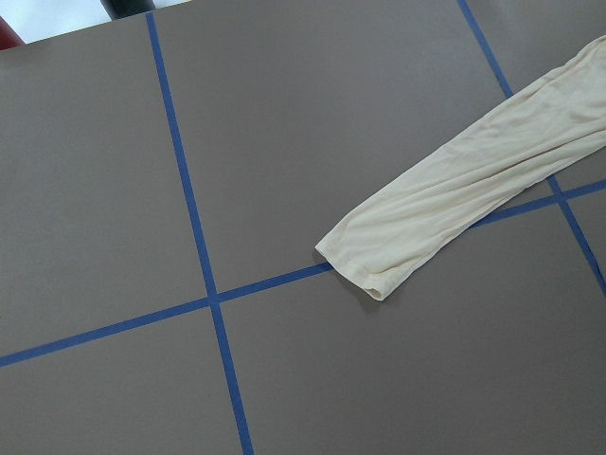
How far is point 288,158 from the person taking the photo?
0.520m

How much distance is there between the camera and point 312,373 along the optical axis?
0.450 m

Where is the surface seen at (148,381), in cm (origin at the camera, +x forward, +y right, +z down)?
(45.3, -16.0, 15.6)

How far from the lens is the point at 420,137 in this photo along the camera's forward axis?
523 mm

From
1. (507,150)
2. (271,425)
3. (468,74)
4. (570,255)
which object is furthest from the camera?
(468,74)

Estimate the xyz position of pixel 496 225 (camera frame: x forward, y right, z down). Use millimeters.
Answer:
(490, 215, -5)

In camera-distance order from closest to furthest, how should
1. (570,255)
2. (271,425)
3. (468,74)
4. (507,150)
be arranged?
(271,425), (570,255), (507,150), (468,74)

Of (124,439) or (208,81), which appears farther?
(208,81)

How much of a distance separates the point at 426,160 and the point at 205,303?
298 millimetres

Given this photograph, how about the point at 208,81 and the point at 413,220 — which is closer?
the point at 413,220

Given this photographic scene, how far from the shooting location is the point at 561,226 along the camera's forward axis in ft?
1.596

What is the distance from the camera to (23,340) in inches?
18.46

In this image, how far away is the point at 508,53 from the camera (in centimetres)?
55.1

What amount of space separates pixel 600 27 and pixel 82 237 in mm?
687

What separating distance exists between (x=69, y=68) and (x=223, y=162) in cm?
24.8

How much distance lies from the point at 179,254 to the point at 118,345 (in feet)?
0.372

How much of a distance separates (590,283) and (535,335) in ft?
0.277

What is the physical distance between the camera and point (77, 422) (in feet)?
1.457

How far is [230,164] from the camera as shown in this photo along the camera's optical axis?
20.50 inches

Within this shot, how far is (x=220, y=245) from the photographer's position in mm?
493

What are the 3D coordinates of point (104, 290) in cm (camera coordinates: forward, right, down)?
(48.2, -21.8, 6.6)

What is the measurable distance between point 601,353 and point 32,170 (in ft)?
2.177

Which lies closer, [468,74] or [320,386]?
[320,386]
